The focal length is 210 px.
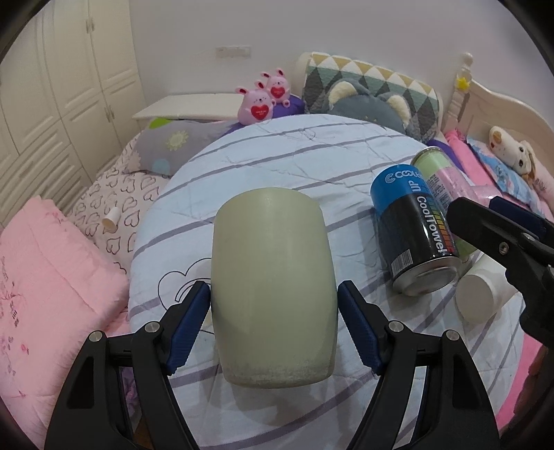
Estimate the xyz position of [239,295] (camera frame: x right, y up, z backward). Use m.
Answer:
(-0.015, -0.031, -0.093)

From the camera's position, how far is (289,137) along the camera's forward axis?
30.4 cm

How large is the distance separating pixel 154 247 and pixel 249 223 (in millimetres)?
120

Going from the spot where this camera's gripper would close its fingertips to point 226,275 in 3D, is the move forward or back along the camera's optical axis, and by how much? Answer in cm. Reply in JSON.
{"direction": "back", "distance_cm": 2.9}

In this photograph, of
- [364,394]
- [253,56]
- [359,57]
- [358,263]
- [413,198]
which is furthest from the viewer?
[253,56]

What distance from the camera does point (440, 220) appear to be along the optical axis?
129 millimetres

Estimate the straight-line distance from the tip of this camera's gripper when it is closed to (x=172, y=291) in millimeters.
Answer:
83

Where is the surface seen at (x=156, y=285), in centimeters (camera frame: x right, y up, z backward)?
(-9.6, -4.8, -15.4)

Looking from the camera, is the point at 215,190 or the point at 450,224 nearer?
the point at 450,224

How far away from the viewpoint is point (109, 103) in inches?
41.37

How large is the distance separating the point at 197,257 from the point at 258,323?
0.105m

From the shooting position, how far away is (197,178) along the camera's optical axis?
0.237m

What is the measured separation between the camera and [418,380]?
10.4cm

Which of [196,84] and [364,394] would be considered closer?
[364,394]

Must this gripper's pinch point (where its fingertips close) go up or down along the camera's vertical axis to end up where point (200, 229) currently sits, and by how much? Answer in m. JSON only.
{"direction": "up", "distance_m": 0.033}

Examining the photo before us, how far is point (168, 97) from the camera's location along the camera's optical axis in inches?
48.61

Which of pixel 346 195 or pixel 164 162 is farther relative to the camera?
pixel 164 162

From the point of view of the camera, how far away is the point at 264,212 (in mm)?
112

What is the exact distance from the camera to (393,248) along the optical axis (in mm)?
149

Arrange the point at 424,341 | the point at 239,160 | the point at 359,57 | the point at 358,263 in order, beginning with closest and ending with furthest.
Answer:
the point at 424,341, the point at 358,263, the point at 239,160, the point at 359,57

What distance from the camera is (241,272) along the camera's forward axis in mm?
98

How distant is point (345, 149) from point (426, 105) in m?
0.819

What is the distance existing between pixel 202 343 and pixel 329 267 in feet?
0.333

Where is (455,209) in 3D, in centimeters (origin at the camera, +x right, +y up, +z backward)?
(8.5, 0.8, -7.2)

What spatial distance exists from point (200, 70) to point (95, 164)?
1040 mm

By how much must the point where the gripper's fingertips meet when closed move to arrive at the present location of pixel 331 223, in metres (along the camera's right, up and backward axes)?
(0.057, 0.039, -0.070)

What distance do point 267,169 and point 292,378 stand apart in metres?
0.220
